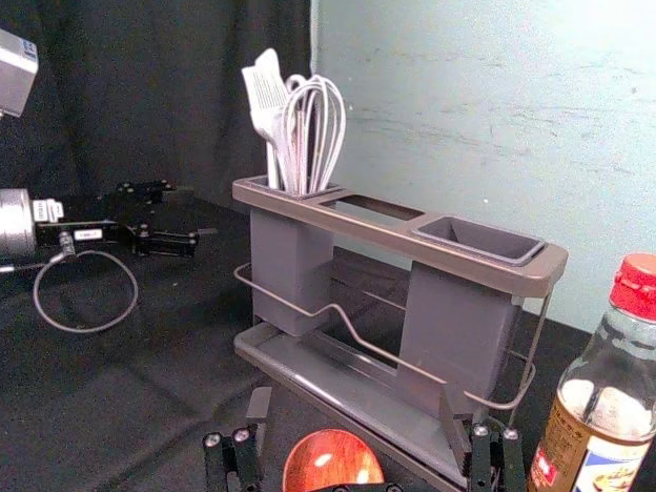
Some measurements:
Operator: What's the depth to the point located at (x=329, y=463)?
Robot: About 25.1 cm.
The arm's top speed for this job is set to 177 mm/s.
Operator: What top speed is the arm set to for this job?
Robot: The arm's top speed is set to 177 mm/s.
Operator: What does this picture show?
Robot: A grey utensil rack with a whisk and other light-coloured utensils stands on a dark cloth, with a red-capped bottle, a shiny reddish-brown rounded object and robot grippers around it.
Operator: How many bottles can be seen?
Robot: There is one bottle.
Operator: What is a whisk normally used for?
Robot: Beating or mixing food
